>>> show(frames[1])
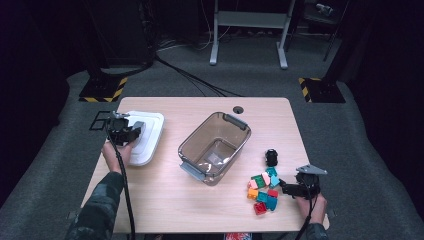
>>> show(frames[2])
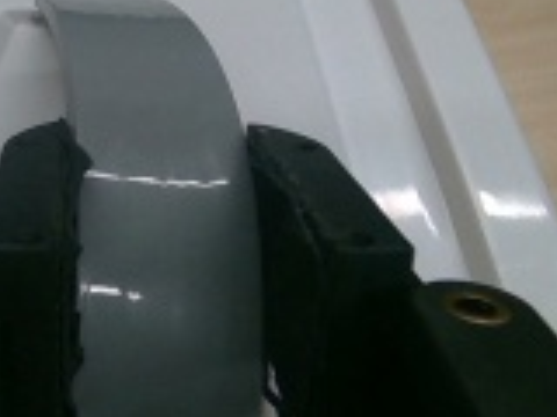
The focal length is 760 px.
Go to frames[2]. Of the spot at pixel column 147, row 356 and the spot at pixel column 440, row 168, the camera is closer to the spot at pixel column 147, row 356.
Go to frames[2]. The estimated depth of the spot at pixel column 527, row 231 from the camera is 9 in.
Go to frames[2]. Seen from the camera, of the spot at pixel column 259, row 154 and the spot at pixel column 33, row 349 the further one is the spot at pixel column 259, row 154.
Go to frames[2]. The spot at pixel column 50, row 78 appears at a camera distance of 9 in.
